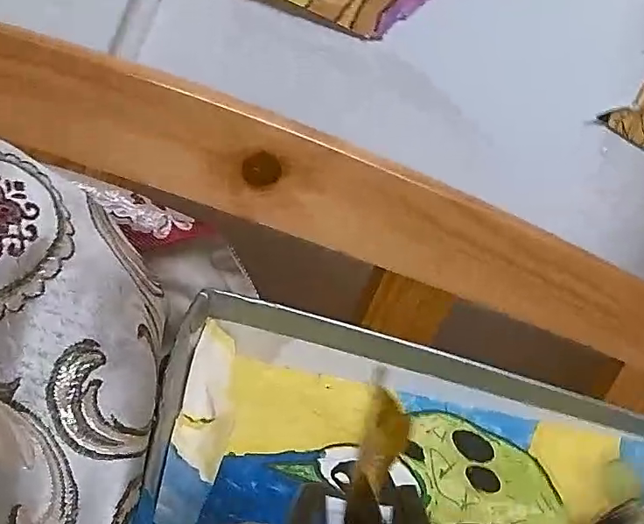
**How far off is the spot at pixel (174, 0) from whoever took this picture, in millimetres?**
About 355 mm.

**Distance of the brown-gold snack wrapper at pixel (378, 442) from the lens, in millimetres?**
Its depth is about 312 mm.

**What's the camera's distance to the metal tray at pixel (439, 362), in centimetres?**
34.7 cm from the camera.

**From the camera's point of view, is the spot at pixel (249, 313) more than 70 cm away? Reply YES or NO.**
NO

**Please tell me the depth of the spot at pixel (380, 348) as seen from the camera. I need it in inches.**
I'd estimate 13.4 in.

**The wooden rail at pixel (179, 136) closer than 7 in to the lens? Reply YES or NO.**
NO

